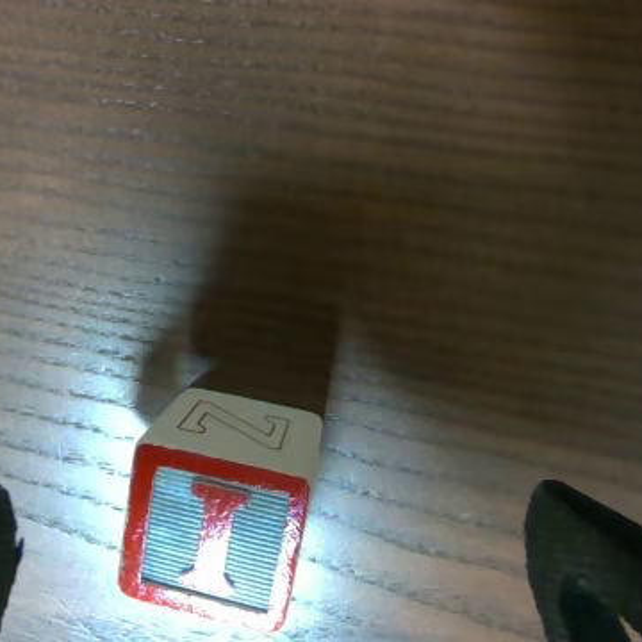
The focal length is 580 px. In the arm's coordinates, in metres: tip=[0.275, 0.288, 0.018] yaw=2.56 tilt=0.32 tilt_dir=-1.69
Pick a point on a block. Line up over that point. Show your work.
Block: at (225, 460)
Going straight down, the gripper lands at: (261, 530)
Gap right in the image ≈ -0.006 m
Gap up in the image ≈ 0.011 m
Image right, in the arm's axes = (cos(yaw), sin(yaw)) = (cos(2.56), sin(2.56)) = (-0.836, 0.549)
Image up, in the arm's axes = (-sin(yaw), cos(yaw)) = (-0.549, -0.836)
Move = gap right · image right + gap up · image up = -0.006 · (-0.836, 0.549) + 0.011 · (-0.549, -0.836) = (-0.001, -0.012) m
New position = tip + move = (0.275, 0.288) + (-0.001, -0.012) = (0.274, 0.276) m
Distance to move = √((-0.001)² + (-0.012)²) = 0.012 m
Lined up already (within 0.02 m)? 0.012 < 0.02, so yes
